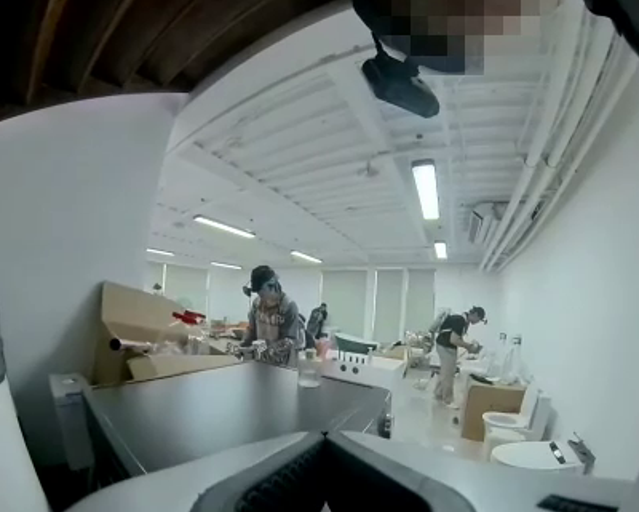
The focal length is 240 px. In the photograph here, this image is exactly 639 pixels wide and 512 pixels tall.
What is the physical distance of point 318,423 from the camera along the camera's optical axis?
0.385 meters

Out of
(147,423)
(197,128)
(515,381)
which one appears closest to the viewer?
(147,423)

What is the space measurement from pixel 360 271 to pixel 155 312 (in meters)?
3.682

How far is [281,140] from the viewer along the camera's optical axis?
233.1cm

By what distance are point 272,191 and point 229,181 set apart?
679 millimetres

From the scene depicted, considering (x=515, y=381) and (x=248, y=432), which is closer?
(x=248, y=432)

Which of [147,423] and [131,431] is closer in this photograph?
[131,431]

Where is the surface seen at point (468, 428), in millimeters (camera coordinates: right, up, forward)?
(1715, -1848, 1972)

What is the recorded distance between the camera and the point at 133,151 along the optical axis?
1292 mm

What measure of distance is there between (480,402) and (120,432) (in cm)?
300.0

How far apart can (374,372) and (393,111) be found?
3.231 m

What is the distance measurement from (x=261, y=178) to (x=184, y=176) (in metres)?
0.993

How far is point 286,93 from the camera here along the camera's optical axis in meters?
1.769

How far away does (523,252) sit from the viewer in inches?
120.99

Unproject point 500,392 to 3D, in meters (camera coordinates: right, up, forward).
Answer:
(1.949, -1.347, 1.890)

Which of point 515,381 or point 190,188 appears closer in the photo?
point 515,381

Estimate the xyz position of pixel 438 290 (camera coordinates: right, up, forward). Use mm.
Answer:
(2197, -568, 4135)

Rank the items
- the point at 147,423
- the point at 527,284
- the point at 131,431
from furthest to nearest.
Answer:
the point at 527,284, the point at 147,423, the point at 131,431

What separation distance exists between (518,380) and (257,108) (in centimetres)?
386.2

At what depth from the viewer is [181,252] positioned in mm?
4430

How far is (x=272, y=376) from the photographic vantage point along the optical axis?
67.5 centimetres

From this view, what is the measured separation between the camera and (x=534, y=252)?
2613 millimetres

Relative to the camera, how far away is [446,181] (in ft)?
8.460
